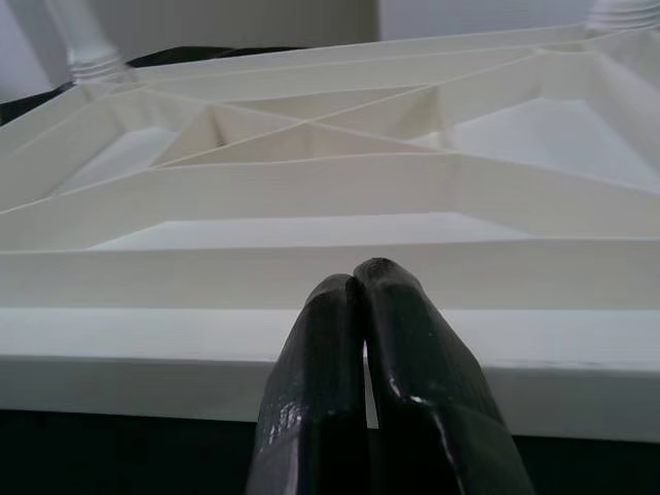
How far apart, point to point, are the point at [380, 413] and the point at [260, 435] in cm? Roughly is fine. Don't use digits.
two centimetres
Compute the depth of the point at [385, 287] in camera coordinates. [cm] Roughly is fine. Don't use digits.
eight centimetres
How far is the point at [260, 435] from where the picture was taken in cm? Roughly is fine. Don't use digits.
six centimetres
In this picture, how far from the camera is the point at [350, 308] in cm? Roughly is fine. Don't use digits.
eight centimetres
